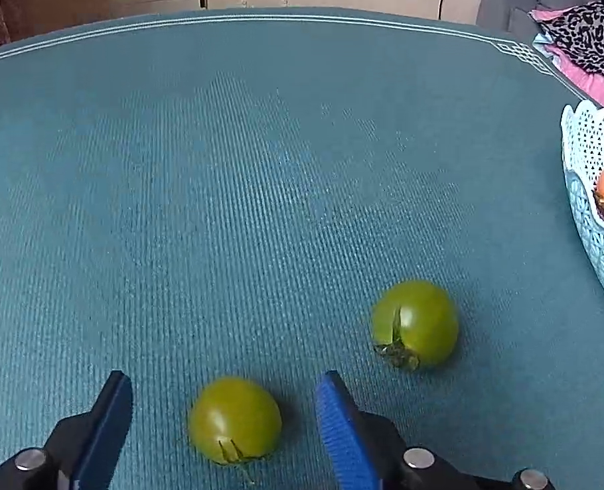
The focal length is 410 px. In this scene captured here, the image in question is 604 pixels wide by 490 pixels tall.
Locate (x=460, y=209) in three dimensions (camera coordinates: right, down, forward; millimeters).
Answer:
(93, -22, 227)

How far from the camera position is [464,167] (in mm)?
253

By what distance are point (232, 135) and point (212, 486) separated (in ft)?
0.60

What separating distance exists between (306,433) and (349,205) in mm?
116

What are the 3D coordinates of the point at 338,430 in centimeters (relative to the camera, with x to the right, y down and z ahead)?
(1.1, 4.7, 9.8)

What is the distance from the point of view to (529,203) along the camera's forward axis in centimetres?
24.6

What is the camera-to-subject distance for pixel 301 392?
0.15 m

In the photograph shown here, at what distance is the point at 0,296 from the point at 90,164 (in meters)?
0.09

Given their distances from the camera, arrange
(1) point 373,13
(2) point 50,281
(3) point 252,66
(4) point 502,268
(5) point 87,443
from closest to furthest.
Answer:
(5) point 87,443, (2) point 50,281, (4) point 502,268, (3) point 252,66, (1) point 373,13

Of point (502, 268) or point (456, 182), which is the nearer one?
point (502, 268)

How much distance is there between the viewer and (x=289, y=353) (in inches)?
6.15

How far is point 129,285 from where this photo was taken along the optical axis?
160 mm

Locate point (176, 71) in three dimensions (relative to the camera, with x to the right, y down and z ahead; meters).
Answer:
(-0.086, -0.128, 0.269)

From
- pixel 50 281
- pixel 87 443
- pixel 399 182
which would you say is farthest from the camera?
pixel 399 182

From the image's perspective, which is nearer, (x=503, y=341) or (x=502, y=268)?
(x=503, y=341)

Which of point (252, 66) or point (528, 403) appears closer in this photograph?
point (528, 403)

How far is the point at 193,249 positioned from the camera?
0.18 m

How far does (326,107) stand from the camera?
0.867 ft

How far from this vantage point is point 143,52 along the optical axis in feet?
0.93

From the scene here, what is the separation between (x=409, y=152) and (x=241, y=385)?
0.607 feet

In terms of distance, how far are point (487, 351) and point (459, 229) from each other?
2.79 inches

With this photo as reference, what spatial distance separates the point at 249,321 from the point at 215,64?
0.21 m

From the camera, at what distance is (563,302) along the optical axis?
0.20 meters
